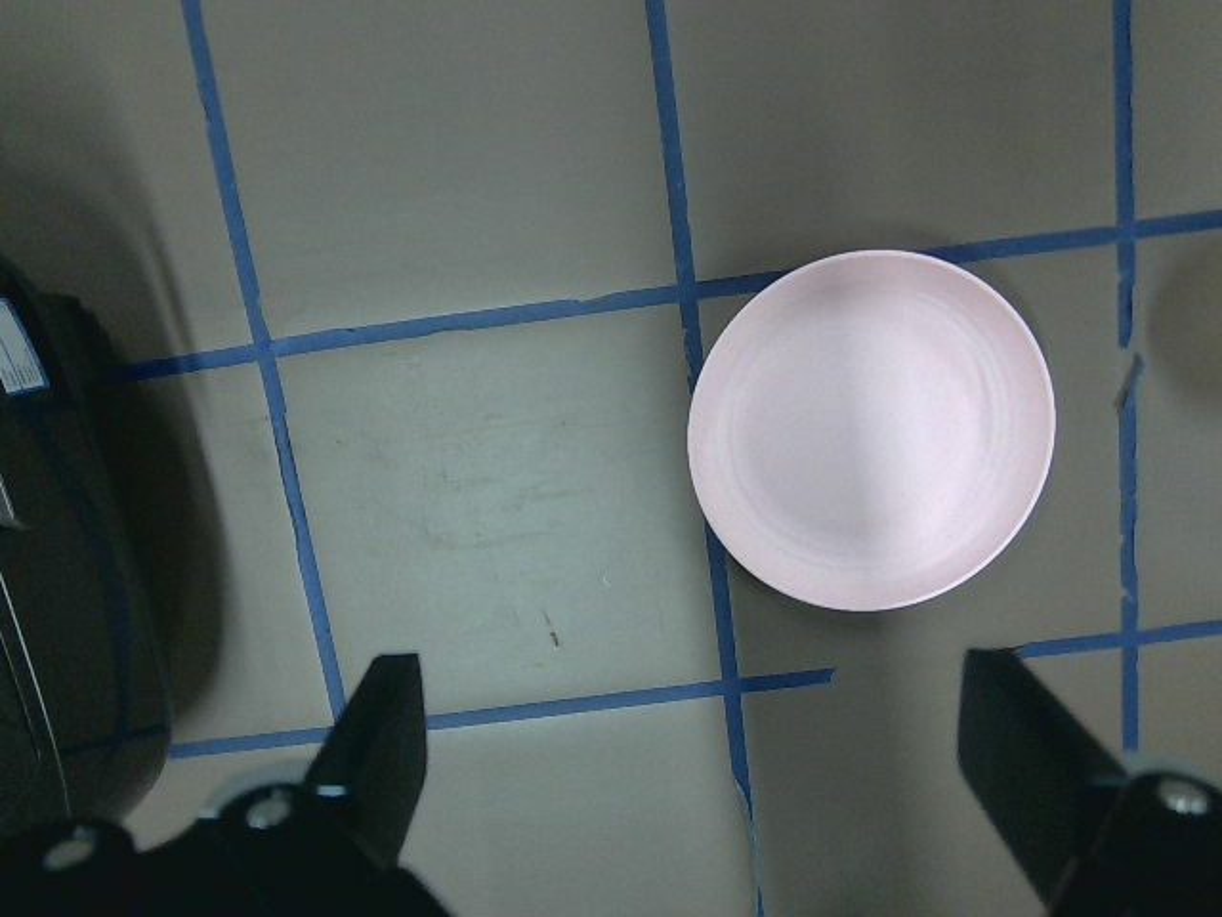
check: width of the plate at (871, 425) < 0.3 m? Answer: Yes.
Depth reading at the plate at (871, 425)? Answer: 0.506 m.
